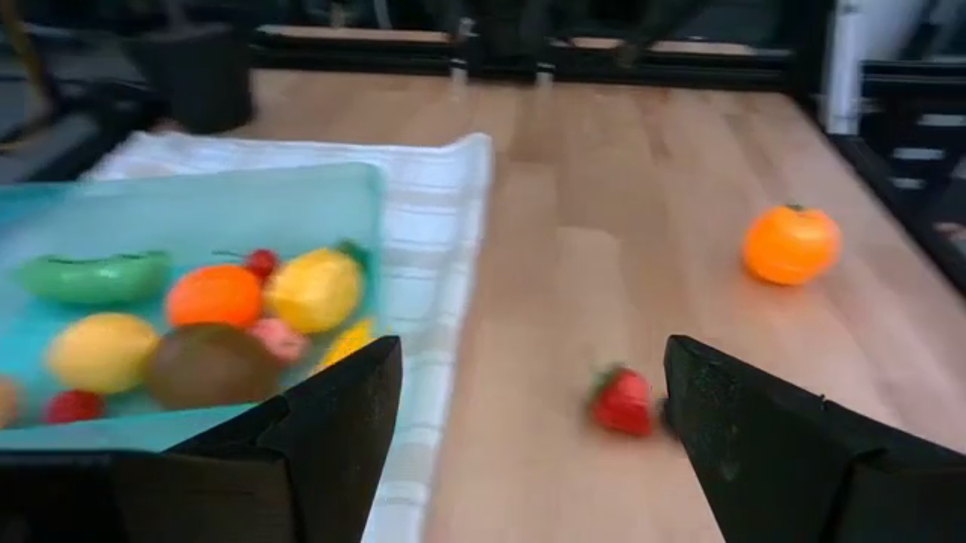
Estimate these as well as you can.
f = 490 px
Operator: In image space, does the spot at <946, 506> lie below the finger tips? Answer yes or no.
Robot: Yes.
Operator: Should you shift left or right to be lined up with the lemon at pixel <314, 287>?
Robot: Easy: left.
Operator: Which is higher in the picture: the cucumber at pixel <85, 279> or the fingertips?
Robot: In the picture, the cucumber at pixel <85, 279> appears higher than the fingertips.
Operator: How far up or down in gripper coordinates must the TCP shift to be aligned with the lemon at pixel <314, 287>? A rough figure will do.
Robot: In the gripper's frame, the vertical correction needed to align with the lemon at pixel <314, 287> is 4 cm down.
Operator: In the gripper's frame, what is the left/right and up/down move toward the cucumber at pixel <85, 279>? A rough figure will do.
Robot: It's 26 cm to the left and 5 cm down in the gripper's frame.
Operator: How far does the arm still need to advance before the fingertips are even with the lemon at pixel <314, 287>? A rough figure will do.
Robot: 16 cm in the pointing direction.
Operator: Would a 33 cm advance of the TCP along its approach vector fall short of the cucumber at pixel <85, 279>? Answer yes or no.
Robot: No.
